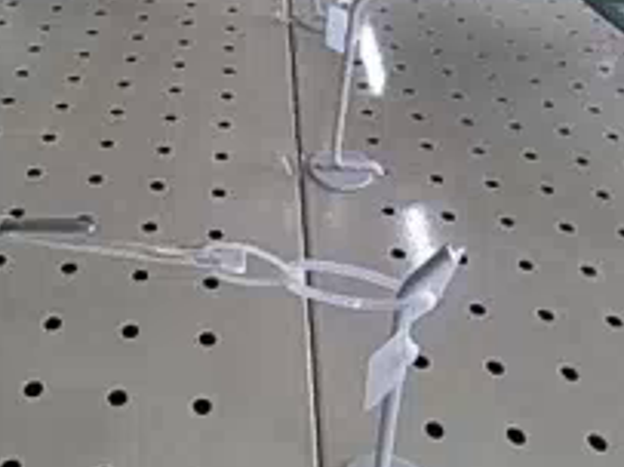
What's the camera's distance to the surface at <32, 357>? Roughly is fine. Around 23 centimeters.
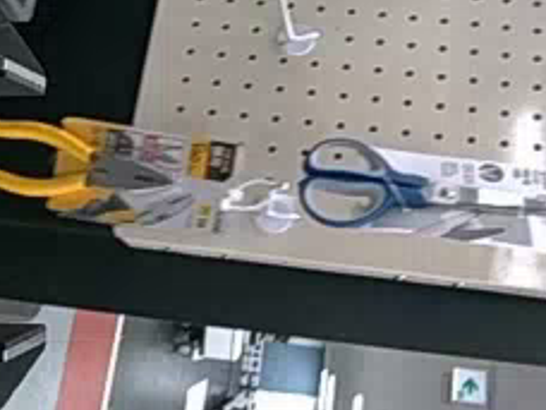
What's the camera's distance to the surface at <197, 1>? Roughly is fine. Around 50 centimeters.
